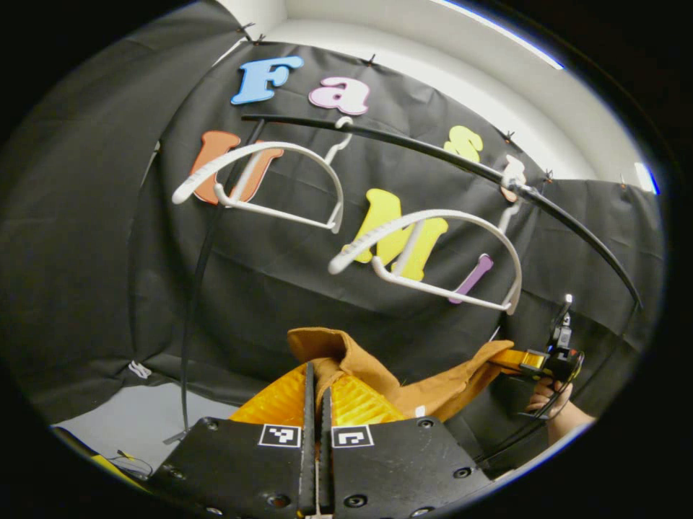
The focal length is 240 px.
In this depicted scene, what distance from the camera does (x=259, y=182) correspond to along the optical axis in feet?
2.142

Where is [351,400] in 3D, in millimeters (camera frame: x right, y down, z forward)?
(4, 76, 92)

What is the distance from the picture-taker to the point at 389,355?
0.871 meters

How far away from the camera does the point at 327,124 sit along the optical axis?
0.274 metres

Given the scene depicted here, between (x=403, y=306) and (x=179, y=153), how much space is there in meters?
1.015

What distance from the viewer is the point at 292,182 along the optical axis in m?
0.675

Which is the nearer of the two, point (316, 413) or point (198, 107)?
point (316, 413)

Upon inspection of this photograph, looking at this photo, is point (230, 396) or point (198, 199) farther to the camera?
point (230, 396)

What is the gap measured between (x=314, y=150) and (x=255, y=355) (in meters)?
0.885

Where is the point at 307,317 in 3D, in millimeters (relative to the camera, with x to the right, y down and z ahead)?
(-131, 228, 777)

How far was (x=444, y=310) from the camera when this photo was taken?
848mm

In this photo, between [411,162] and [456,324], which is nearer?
[411,162]

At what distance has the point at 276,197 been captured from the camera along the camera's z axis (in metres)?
0.677

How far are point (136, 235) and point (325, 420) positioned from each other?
92.8 centimetres

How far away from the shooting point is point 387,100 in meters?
0.660

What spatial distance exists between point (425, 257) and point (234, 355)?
0.866 meters

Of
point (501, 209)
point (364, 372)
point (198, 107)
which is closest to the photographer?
point (364, 372)

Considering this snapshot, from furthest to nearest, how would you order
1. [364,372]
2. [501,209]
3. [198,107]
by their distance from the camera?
[501,209], [198,107], [364,372]

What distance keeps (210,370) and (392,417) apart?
3.628 feet

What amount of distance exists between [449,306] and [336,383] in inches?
33.85

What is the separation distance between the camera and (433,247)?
803mm

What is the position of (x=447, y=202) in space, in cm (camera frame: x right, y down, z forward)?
(36.8, -23.3, 77.0)

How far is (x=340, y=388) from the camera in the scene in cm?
10.3
